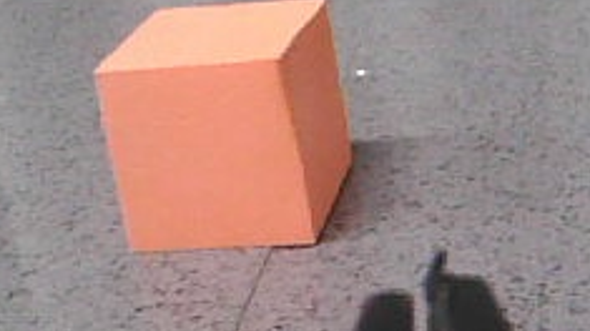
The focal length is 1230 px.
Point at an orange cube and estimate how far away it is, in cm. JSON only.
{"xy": [224, 121], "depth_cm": 37.4}
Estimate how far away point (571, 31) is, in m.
0.544
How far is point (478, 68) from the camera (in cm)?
51.3
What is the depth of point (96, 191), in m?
0.442
